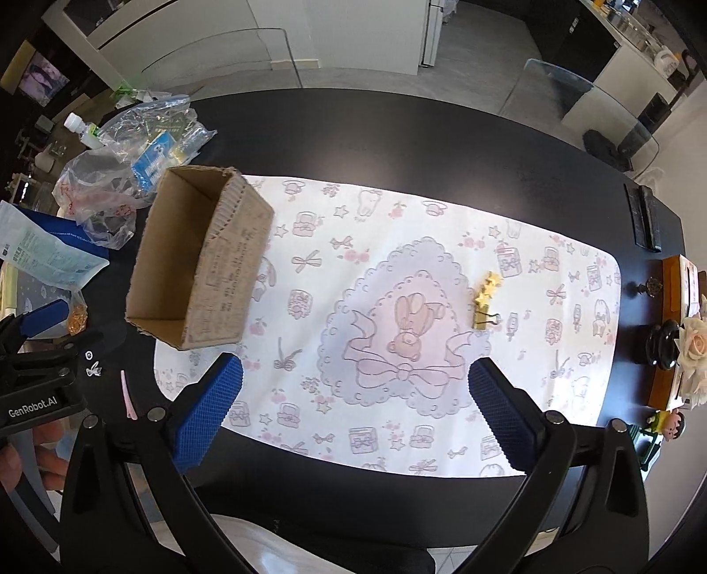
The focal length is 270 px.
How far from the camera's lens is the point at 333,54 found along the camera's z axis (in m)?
1.177

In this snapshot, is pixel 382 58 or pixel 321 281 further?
pixel 382 58

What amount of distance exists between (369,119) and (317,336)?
35.0 centimetres

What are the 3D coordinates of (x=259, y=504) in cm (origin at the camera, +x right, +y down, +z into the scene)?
(-16.0, 37.8, 32.1)

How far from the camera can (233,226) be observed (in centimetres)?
27.8

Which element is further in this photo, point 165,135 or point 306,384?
point 165,135

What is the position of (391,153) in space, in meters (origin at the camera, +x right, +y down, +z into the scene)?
(0.056, -0.193, 0.381)

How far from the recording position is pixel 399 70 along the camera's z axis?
4.030 ft

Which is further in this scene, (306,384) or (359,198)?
(359,198)

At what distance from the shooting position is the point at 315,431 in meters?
0.335

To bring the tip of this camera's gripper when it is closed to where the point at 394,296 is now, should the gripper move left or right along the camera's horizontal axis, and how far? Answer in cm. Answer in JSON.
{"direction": "right", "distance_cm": 5.2}

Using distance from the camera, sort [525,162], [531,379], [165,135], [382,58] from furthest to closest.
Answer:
[382,58]
[165,135]
[525,162]
[531,379]

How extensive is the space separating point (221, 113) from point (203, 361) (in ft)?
1.537

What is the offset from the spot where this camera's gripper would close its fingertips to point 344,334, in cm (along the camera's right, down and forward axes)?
(-1.3, 3.4, 22.1)

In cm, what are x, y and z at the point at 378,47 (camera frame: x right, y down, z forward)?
(12.9, -126.9, 108.1)

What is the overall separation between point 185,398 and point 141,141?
0.626 metres

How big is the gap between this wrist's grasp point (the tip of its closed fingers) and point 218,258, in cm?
20.4

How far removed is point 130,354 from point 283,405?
33.2cm

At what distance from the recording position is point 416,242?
0.360m

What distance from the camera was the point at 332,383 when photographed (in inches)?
13.49

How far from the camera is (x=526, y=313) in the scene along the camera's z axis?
333mm

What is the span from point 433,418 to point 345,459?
137 mm

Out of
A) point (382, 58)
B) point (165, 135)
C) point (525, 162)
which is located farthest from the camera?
point (382, 58)

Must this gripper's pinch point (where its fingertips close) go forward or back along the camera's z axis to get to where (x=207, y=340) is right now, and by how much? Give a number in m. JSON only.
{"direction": "forward", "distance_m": 0.137}

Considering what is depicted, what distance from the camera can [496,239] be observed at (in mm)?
351

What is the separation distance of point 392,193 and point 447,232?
9.6cm

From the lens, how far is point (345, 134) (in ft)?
1.289
